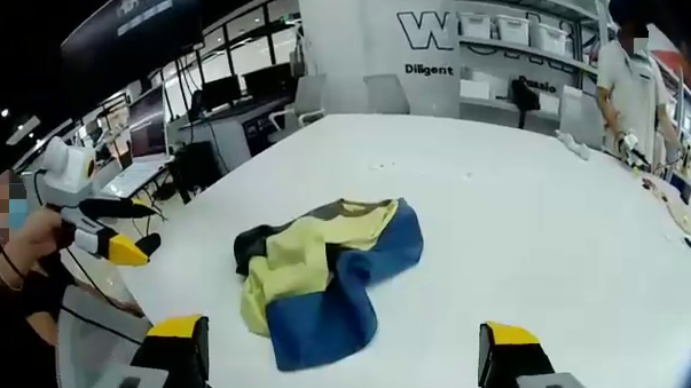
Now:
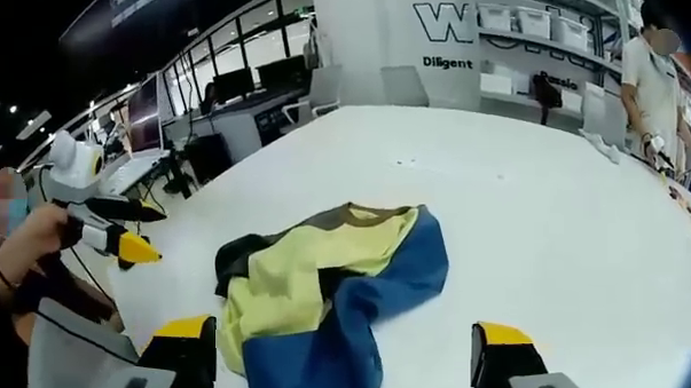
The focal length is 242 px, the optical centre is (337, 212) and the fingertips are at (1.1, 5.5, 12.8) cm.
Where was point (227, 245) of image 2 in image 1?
[243, 234]
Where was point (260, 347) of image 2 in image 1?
[280, 307]
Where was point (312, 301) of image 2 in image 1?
[321, 268]
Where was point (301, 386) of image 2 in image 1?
[315, 334]
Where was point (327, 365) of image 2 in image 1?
[334, 316]
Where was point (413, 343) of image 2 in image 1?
[399, 300]
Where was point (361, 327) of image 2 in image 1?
[359, 287]
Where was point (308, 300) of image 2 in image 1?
[318, 268]
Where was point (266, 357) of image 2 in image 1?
[285, 314]
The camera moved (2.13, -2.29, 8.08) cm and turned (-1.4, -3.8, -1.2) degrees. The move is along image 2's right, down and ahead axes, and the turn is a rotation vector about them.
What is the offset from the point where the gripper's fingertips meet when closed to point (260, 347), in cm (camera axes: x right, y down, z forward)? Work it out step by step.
Same point in image 1: (280, 307)
Lens distortion: too large to triangulate
Depth by eye: about 19.5 cm
Right of the camera: about -7.3 cm
Down from the camera: about 12.8 cm
From the fingertips = (right, down, depth) - fingertips = (-7.3, 12.8, 19.5) - (1.1, 5.5, 12.8) = (-8.4, 7.3, 6.7) cm
Would the fingertips close on that exact spot? no
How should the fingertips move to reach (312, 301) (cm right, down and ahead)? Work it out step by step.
Same point in image 1: (321, 268)
Lens distortion: too large to triangulate
Depth by eye: about 20.9 cm
Right of the camera: about -2.3 cm
Down from the camera: about 8.1 cm
From the fingertips = (right, down, depth) - fingertips = (-2.3, 8.1, 20.9) - (1.1, 5.5, 12.8) = (-3.4, 2.6, 8.1) cm
Would the fingertips close on that exact spot? no
